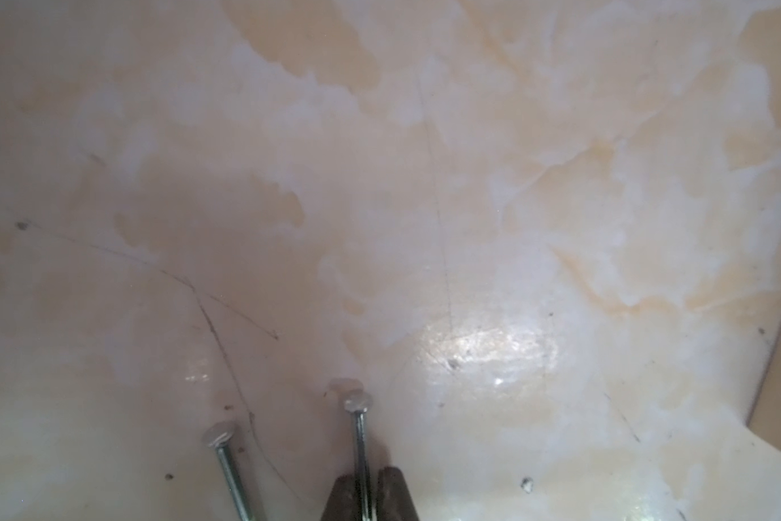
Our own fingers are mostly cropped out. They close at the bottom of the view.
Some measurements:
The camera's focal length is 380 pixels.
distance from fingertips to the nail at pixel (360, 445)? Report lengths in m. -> approx. 0.014 metres
